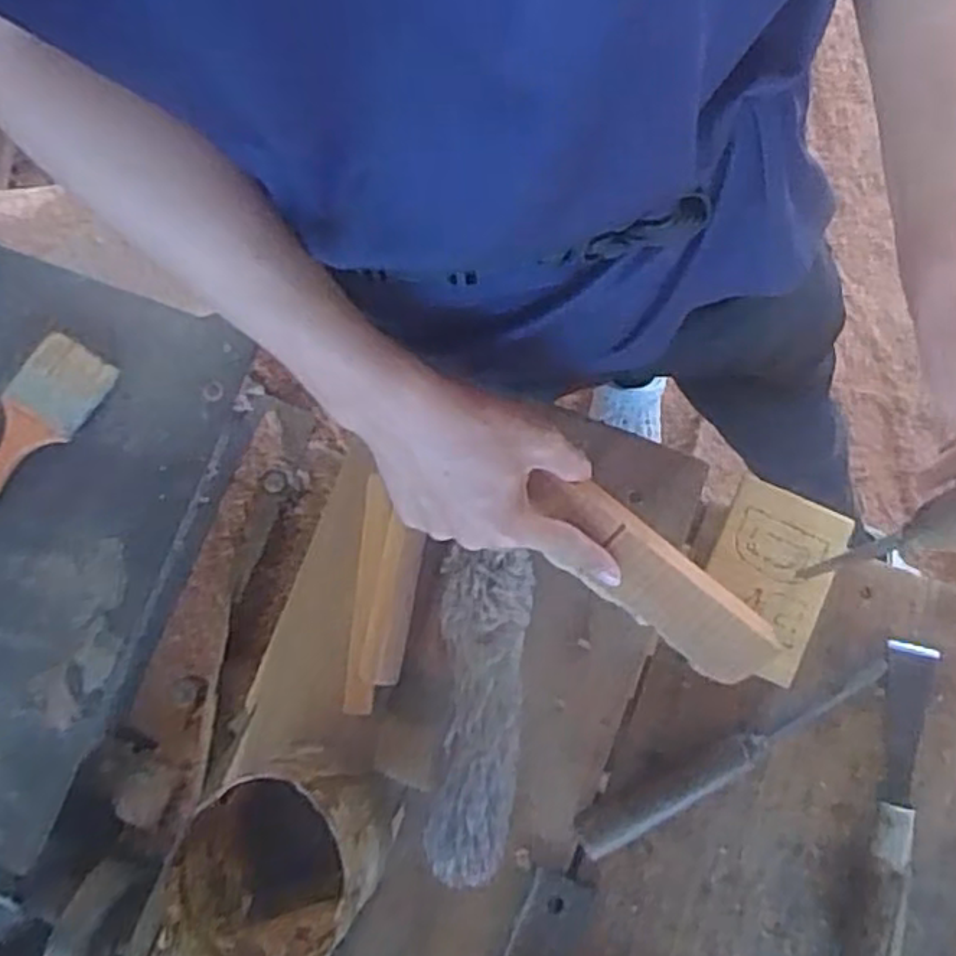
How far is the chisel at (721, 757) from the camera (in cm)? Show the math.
Opposite edges: (578, 838), (886, 671)
Physical size ≈ 24.4 cm
Apparent size = sqrt((886 - 578)^2 + (838 - 671)^2) = 350 px
Focal length ≈ 880 px
Distance from the camera = focal length * physical size / apparent size = 880 * 24.4 / 350 = 61.3 cm
